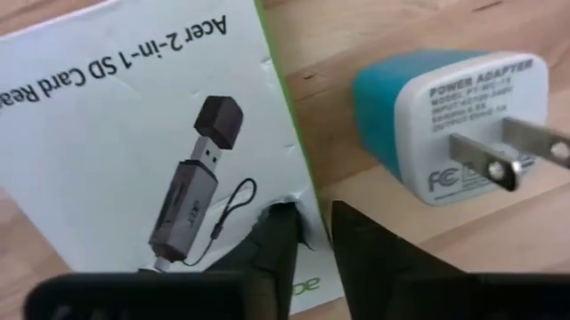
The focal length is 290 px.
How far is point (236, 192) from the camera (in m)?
0.097
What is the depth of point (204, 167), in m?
0.092
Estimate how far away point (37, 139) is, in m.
0.087
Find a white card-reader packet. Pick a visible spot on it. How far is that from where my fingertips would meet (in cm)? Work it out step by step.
Where the fingertips would meet: pixel (314, 212), depth ≈ 11.0 cm
White card-reader packet: pixel (133, 116), depth ≈ 8.6 cm
Forward = object depth − fingertip depth = 8.6 − 11.0 = -2.4 cm
Right of the fingertips ≈ -5.7 cm
Down from the fingertips ≈ -3.3 cm
Distance = √(forward² + right² + down²) = √((-2.4)² + (-5.7)² + (-3.3)²) = 7.0 cm
